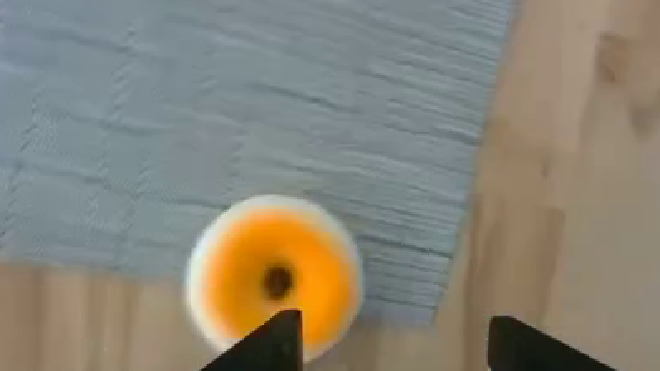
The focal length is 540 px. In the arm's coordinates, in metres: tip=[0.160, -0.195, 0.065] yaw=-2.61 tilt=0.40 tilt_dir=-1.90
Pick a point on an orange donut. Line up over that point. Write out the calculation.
Orange donut: pixel (274, 277)
Going straight down, the gripper lands at: (325, 290)
Offset right in the image: about -0.016 m
Offset up in the image: about 0.005 m
Image right, in the arm's axes = (cos(yaw), sin(yaw)) = (cos(-2.61), sin(-2.61)) = (-0.862, -0.507)
Image up, in the arm's axes = (-sin(yaw), cos(yaw)) = (0.507, -0.862)
Move = offset right * image right + offset up * image up = -0.016 * (-0.862, -0.507) + 0.005 * (0.507, -0.862) = (0.016, 0.004) m
New position = tip + move = (0.160, -0.195) + (0.016, 0.004) = (0.176, -0.191) m
Distance to move = sqrt(0.016^2 + 0.004^2) = 0.016 m
Lined up to begin with (within 0.02 m)? 0.016 < 0.02, so yes
